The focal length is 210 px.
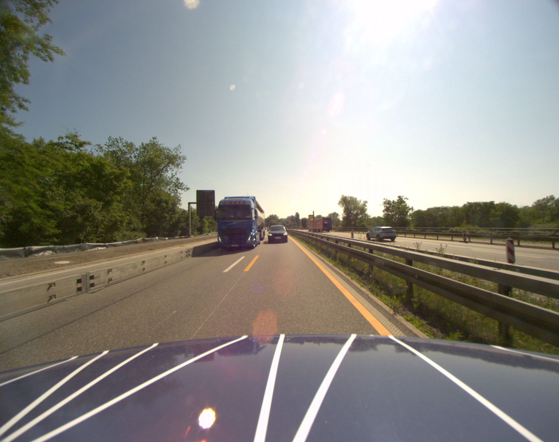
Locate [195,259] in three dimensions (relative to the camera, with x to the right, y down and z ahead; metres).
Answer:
(-4.70, 2.16, 11.85)

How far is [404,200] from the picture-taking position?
45.3 meters

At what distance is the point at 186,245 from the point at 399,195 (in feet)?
139

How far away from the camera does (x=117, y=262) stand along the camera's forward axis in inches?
456

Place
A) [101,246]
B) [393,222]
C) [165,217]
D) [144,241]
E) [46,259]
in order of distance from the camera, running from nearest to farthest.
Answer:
[46,259] < [101,246] < [144,241] < [165,217] < [393,222]

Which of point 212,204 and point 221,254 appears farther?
point 212,204

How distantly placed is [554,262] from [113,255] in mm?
23618

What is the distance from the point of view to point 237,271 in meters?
8.02

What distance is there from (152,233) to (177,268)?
27.5 meters

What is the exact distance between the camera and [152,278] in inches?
292

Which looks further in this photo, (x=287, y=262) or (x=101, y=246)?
(x=101, y=246)

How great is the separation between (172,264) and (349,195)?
64623 mm

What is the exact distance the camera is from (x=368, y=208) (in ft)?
205

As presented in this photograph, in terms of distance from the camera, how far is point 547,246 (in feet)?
49.6

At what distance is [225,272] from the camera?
8.04 m

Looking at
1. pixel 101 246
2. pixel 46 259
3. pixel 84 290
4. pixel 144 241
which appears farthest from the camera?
pixel 144 241

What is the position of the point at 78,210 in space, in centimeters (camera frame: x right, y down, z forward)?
(-1450, -75, 1552)

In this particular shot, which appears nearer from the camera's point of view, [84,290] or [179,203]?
[84,290]

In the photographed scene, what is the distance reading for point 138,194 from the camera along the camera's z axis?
3457 centimetres

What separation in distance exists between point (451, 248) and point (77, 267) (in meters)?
23.5

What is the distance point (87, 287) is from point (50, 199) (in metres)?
14.0

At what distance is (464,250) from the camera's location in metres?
14.7

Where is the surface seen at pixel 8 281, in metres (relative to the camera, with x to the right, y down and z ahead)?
(-9.54, 2.15, 7.54)
